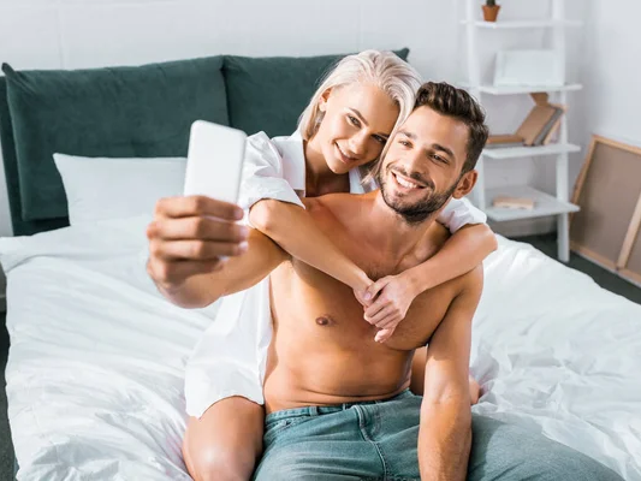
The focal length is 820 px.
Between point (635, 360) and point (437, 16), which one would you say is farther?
point (437, 16)

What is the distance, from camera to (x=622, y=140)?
13.4 ft

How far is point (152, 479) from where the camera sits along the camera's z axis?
1.60 m

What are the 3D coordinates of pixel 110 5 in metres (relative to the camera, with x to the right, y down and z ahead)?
(-0.85, -0.95, 3.29)

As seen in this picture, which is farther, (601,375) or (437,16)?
(437,16)

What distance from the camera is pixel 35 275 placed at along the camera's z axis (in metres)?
2.63

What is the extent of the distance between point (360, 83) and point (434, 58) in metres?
2.27

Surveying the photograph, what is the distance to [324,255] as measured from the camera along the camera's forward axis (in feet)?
5.12

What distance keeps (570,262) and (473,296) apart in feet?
8.40

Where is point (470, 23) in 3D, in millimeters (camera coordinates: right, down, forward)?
(685, -989, 3755)

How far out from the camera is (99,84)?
10.1 ft

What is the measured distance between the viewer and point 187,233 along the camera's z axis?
2.97ft

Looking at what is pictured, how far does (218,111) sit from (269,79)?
26 centimetres

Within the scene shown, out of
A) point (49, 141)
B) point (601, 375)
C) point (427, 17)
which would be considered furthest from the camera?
point (427, 17)

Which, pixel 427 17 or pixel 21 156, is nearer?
pixel 21 156

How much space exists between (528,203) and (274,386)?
252cm

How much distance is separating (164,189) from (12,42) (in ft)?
2.89

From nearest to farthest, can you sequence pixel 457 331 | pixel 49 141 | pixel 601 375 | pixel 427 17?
pixel 457 331 → pixel 601 375 → pixel 49 141 → pixel 427 17

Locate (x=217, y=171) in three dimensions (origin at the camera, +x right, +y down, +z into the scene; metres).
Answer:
(-0.11, -0.07, 0.84)

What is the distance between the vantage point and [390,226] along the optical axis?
1.70 m

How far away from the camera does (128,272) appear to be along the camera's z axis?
8.77 feet

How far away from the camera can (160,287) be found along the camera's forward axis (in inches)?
41.1

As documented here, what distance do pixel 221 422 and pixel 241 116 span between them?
1.83 metres
